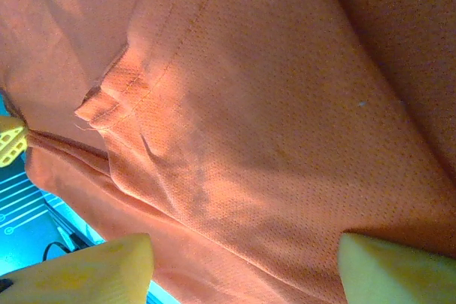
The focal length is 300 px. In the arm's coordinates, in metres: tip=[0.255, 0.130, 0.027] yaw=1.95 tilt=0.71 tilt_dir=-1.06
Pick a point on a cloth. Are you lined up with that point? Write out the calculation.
Cloth: at (263, 105)
Going straight down, the gripper lands at: (277, 217)
Offset right in the picture ≈ -0.008 m
Offset up in the picture ≈ 0.041 m
Picture right, in the arm's axes = (cos(yaw), sin(yaw)) = (cos(1.95), sin(1.95)) = (-0.370, 0.929)
Picture up, in the arm's axes = (-sin(yaw), cos(yaw)) = (-0.929, -0.370)
Move = offset right × picture right + offset up × picture up = -0.008 × (-0.370, 0.929) + 0.041 × (-0.929, -0.370) = (-0.035, -0.023) m
Goal = tip + move = (0.255, 0.130) + (-0.035, -0.023) = (0.220, 0.107) m
Distance to move = √((-0.035)² + (-0.023)²) = 0.042 m
Lined up (within 0.02 m)? 0.042 ≥ 0.02, so no
